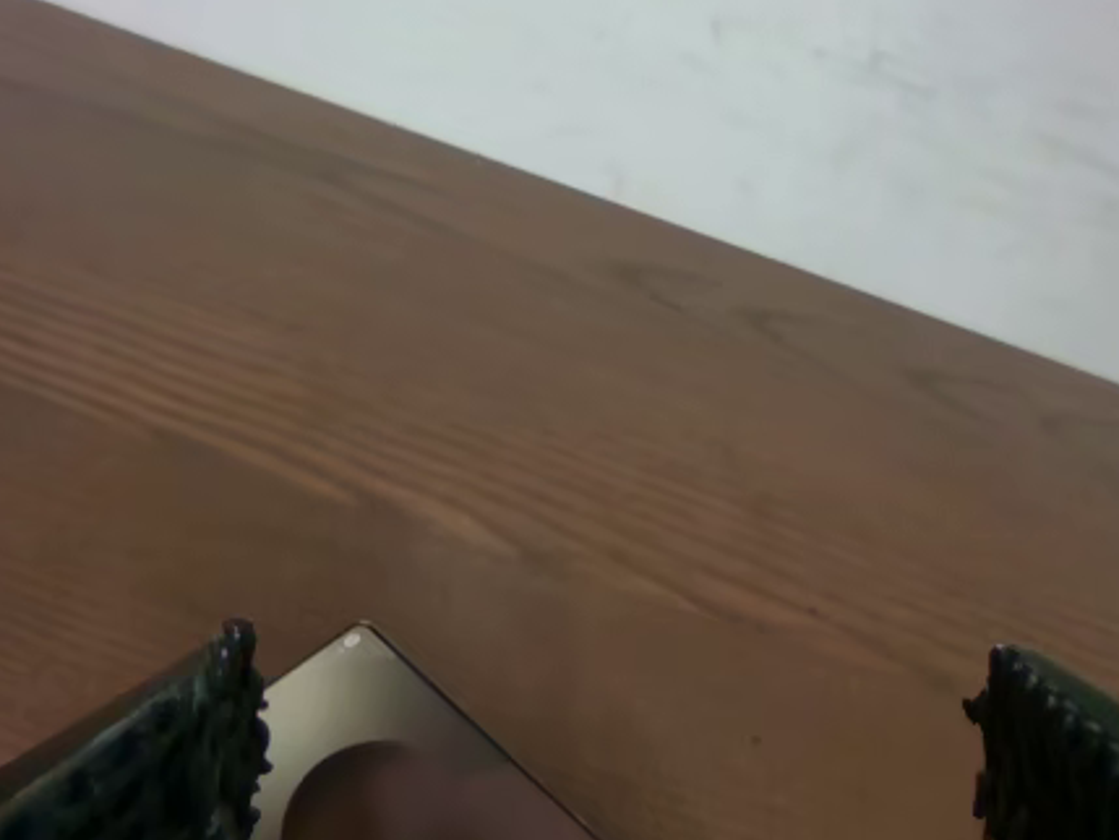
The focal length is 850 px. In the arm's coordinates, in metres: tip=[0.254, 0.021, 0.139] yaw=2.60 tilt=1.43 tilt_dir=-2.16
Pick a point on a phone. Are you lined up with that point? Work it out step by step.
Phone: at (389, 786)
Spot straight below the gripper: below the picture
Offset right in the picture ≈ -0.021 m
Offset up in the picture ≈ 0.064 m
Picture right, in the arm's axes = (cos(yaw), sin(yaw)) = (cos(2.60), sin(2.60)) = (-0.857, 0.516)
Picture up, in the arm's axes = (-sin(yaw), cos(yaw)) = (-0.516, -0.857)
Move = offset right · picture right + offset up · picture up = -0.021 · (-0.857, 0.516) + 0.064 · (-0.516, -0.857) = (-0.015, -0.066) m
Goal = tip + move = (0.254, 0.021) + (-0.015, -0.066) = (0.239, -0.045) m
Length of the move = √((-0.015)² + (-0.066)²) = 0.068 m
Lined up (within 0.02 m)? 0.068 ≥ 0.02, so no
